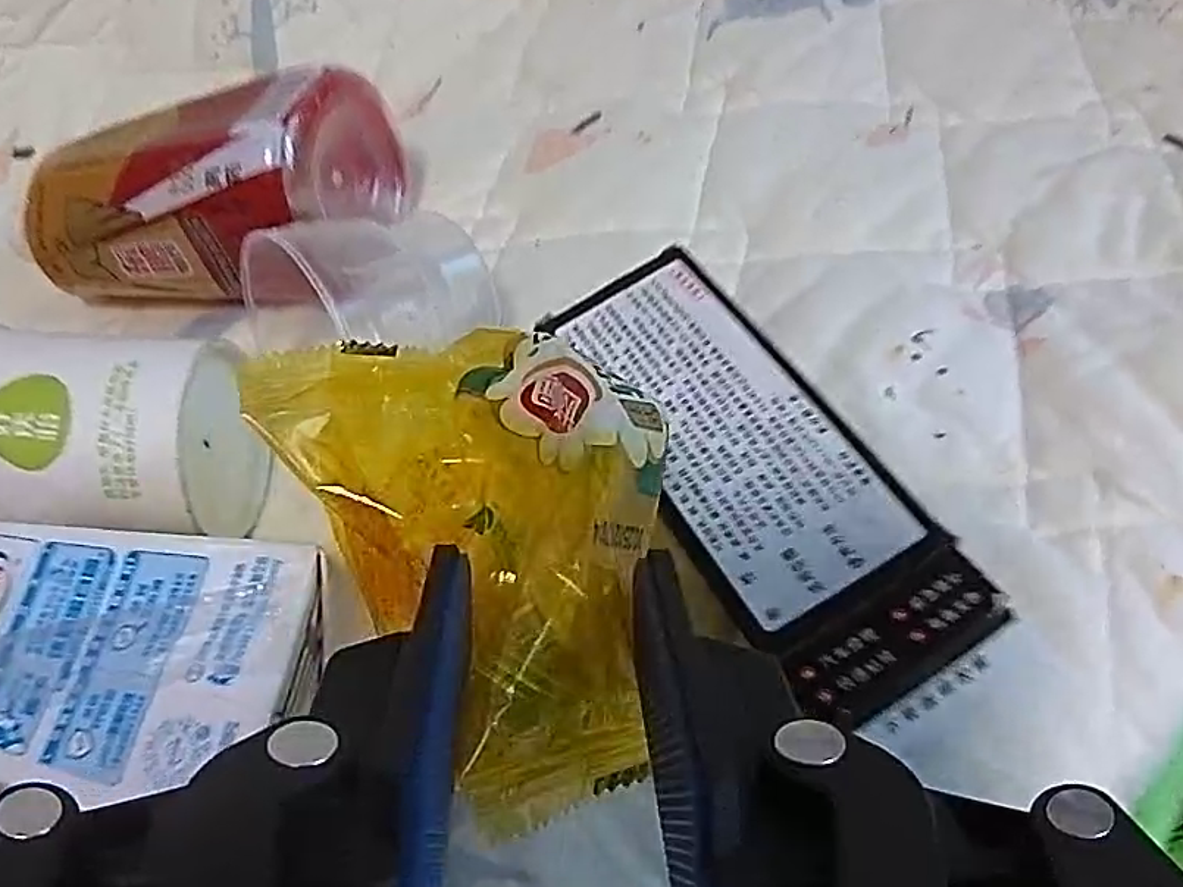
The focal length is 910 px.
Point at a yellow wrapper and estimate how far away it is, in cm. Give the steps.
Position in the image: (500, 447)
Opposite edges: (370, 611), (664, 443)
Apparent size = √((664 - 370)² + (611 - 443)²) = 339 px
Actual size ≈ 5.2 cm
Distance from the camera = focal length · actual size / apparent size = 910 · 5.2 / 339 = 14.0 cm
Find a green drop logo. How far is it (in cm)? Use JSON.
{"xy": [27, 419], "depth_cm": 19.4}
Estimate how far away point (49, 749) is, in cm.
14.5
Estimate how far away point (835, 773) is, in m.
0.073
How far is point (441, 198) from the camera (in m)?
0.314
